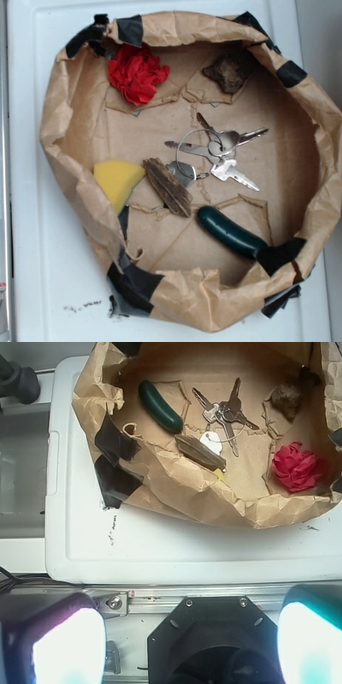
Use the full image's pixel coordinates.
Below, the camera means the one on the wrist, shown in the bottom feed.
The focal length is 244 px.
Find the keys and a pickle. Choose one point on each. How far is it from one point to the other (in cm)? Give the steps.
Keys: at (223, 414), depth ≈ 29.6 cm
Pickle: at (161, 406), depth ≈ 27.8 cm
Gap in the image plane ≈ 7.6 cm
Depth gap = 29.6 − 27.8 = 1.8 cm
Distance = √(gap in the image plane² + depth gap²) = √(7.6² + 1.8²) = 7.8 cm
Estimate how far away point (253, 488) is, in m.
0.29
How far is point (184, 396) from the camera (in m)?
0.30
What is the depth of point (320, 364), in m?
0.20
